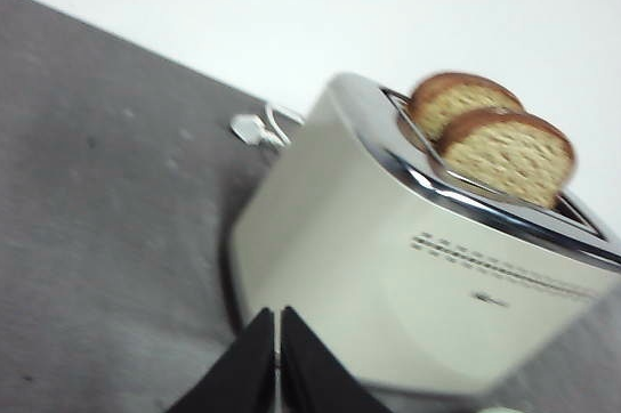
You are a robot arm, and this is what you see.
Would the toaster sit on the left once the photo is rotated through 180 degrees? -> yes
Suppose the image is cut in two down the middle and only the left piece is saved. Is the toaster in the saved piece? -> no
